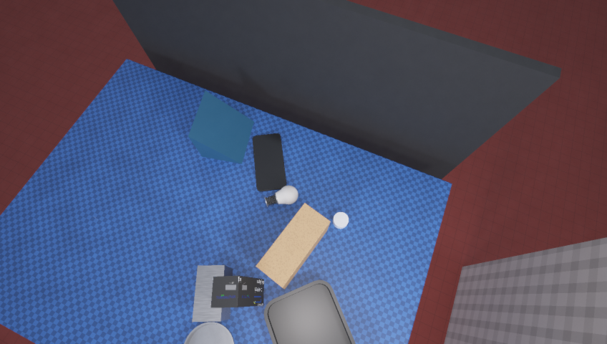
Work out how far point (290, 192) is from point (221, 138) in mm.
around 206 mm
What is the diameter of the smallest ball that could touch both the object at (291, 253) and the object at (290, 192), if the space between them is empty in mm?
around 31 mm
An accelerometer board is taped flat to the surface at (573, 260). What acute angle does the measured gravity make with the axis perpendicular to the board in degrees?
around 90°
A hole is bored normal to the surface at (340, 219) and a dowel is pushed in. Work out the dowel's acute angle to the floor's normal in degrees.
around 0°
